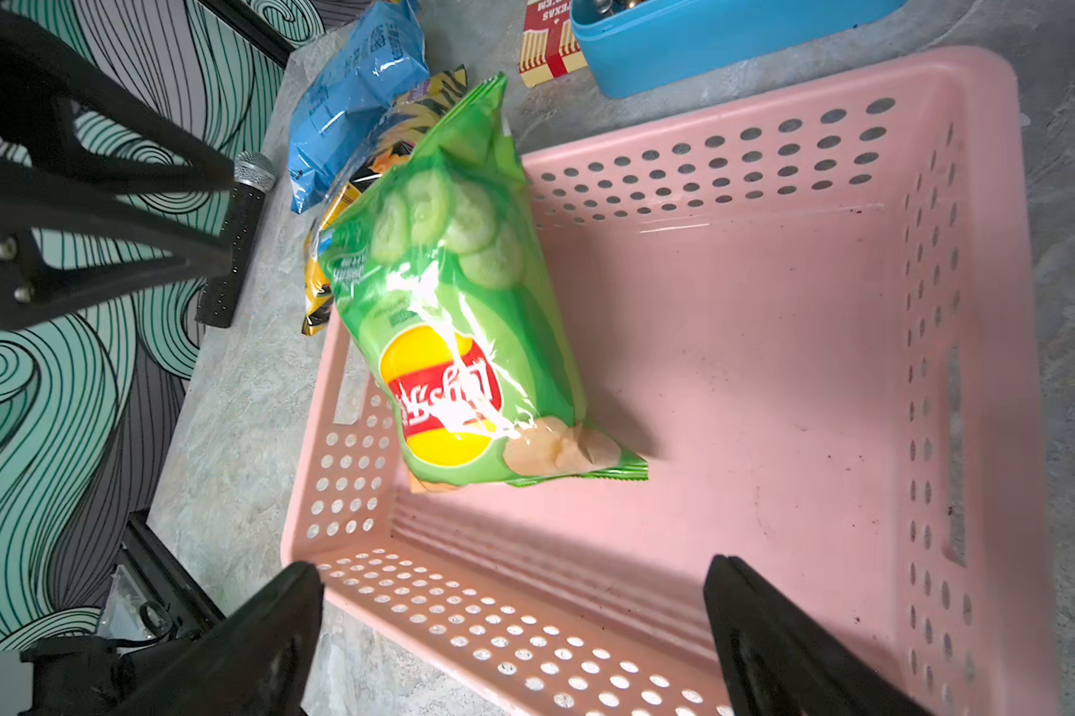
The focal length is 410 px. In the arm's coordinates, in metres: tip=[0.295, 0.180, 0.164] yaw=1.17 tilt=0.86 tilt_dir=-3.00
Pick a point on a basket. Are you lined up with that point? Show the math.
Basket: at (787, 244)
Spot straight below the gripper: (656, 512)
Error right in the picture ≈ 0.079 m
Error up in the picture ≈ 0.132 m
Picture right, in the arm's axes = (cos(yaw), sin(yaw)) = (cos(1.17), sin(1.17)) = (0.390, 0.921)
Picture up, in the arm's axes = (-sin(yaw), cos(yaw)) = (-0.921, 0.390)
Move = error right × picture right + error up × picture up = 0.079 × (0.390, 0.921) + 0.132 × (-0.921, 0.390) = (-0.091, 0.124) m
New position = tip + move = (0.295, 0.180) + (-0.091, 0.124) = (0.204, 0.304) m
Distance to move = √((-0.091)² + 0.124²) = 0.154 m
Lined up (within 0.02 m)? 0.154 ≥ 0.02, so no
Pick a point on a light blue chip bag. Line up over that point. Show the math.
Light blue chip bag: at (376, 69)
Spot straight below the gripper: (656, 512)
Error right in the picture ≈ -0.205 m
Error up in the picture ≈ 0.345 m
Picture right, in the arm's axes = (cos(yaw), sin(yaw)) = (cos(1.17), sin(1.17)) = (0.390, 0.921)
Picture up, in the arm's axes = (-sin(yaw), cos(yaw)) = (-0.921, 0.390)
Move = error right × picture right + error up × picture up = -0.205 × (0.390, 0.921) + 0.345 × (-0.921, 0.390) = (-0.398, -0.054) m
New position = tip + move = (0.295, 0.180) + (-0.398, -0.054) = (-0.103, 0.126) m
Distance to move = √((-0.398)² + (-0.054)²) = 0.402 m
Lined up to begin with (within 0.02 m)? 0.402 ≥ 0.02, so no
